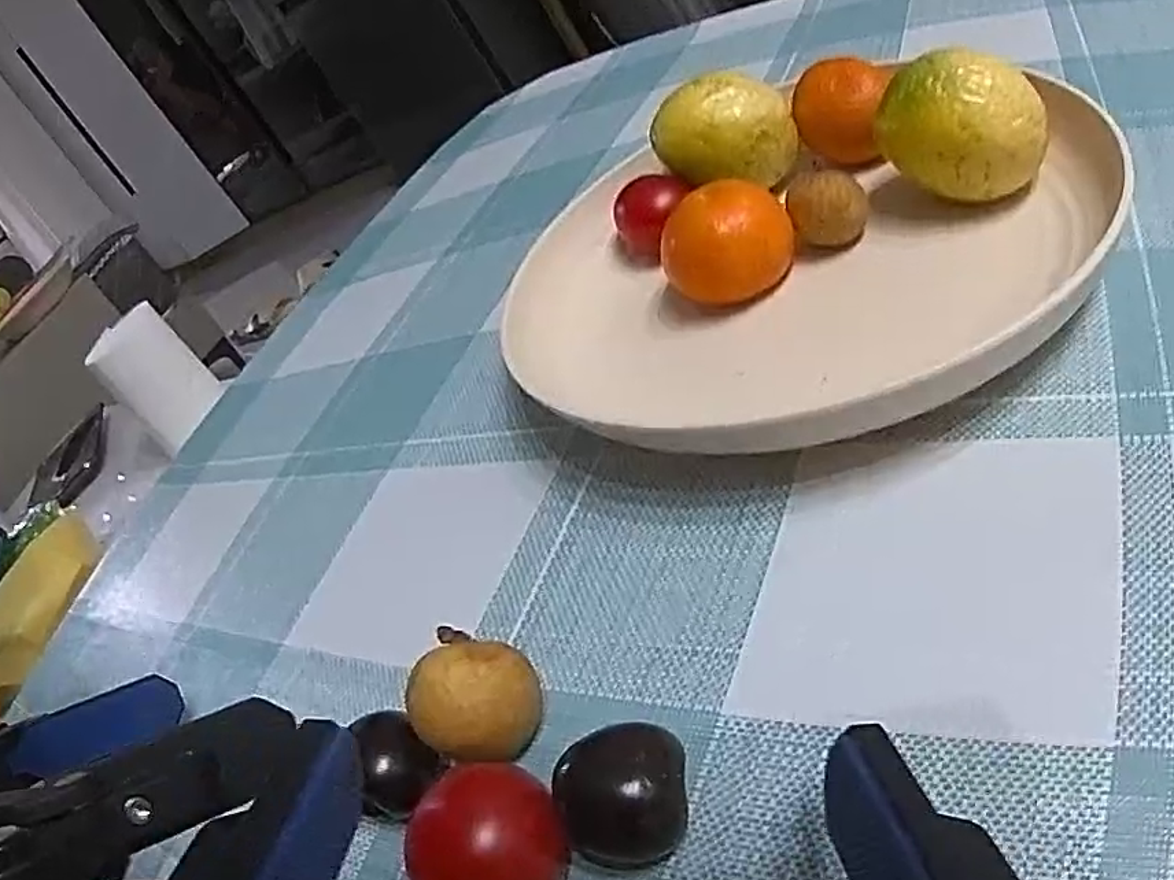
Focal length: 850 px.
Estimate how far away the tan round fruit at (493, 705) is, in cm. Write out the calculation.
True span ≈ 2.9 cm
Endpoints: (406, 682), (542, 719)
Span in the image = sqrt((542 - 406)^2 + (719 - 682)^2) = 141 px
Depth = focal length * true span / span in the image = 850 * 2.9 / 141 = 17.5 cm
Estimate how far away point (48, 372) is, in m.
1.043
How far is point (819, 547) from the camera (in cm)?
18.1
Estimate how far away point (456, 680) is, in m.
0.168
